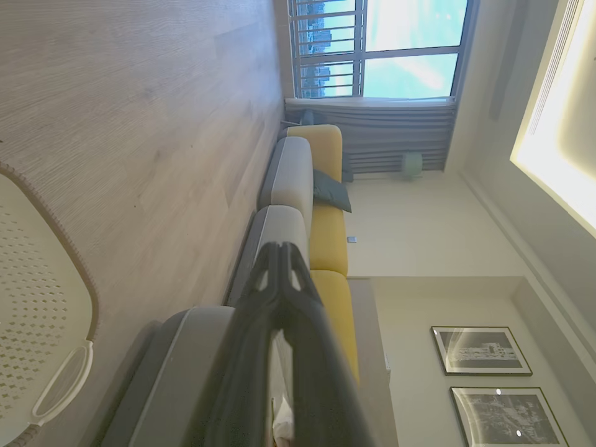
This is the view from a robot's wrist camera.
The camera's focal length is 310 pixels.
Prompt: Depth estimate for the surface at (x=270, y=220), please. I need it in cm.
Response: 189.2 centimeters or so.

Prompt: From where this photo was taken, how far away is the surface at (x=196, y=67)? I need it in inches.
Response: Close to 46.0 inches.

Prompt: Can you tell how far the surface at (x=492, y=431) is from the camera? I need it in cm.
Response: The surface at (x=492, y=431) sits about 200.9 centimeters away.

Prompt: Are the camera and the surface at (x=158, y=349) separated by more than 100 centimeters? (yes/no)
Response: No.

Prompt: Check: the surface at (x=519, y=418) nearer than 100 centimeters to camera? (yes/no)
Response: No.

